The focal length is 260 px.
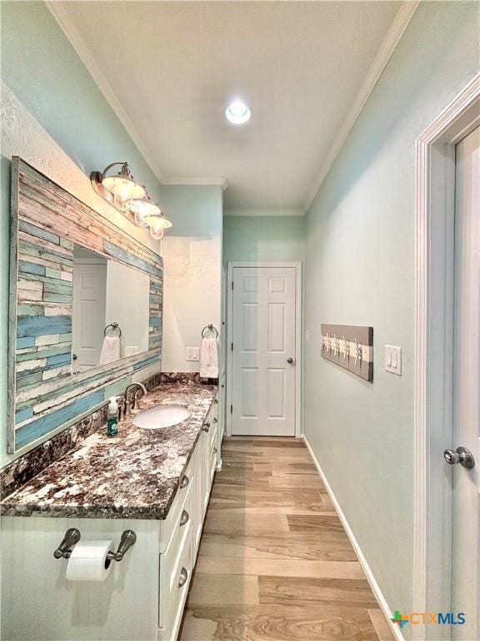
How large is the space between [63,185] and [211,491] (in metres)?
2.19

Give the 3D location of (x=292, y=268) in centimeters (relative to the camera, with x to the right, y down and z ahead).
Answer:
(61, -60, 305)

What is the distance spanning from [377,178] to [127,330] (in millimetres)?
1628

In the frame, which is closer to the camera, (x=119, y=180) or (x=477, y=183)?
(x=477, y=183)

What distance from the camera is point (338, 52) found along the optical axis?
3.95 feet

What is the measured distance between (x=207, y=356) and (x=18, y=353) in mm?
1424

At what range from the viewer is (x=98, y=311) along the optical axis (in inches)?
53.1

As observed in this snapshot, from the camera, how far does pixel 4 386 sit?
822mm

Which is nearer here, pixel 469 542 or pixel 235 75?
pixel 469 542

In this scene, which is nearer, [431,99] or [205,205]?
[431,99]

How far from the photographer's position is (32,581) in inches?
31.1

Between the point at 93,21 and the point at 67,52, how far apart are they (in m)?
0.17

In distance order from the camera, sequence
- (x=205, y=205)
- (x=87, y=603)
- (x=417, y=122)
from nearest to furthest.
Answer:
(x=87, y=603) < (x=417, y=122) < (x=205, y=205)

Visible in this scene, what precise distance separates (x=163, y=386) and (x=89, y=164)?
5.26 ft

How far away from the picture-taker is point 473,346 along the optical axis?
859 mm

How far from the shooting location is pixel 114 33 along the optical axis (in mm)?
1139

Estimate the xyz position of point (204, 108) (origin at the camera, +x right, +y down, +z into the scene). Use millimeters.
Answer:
(-207, -1232, 1539)

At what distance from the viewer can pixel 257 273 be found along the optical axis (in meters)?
3.06

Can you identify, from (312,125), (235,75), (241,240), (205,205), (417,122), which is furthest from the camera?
(241,240)

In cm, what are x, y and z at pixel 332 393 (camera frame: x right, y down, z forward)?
(71, 56, 202)

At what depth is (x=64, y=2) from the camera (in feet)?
3.38

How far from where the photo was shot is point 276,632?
1155mm

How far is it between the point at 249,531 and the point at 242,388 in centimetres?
150
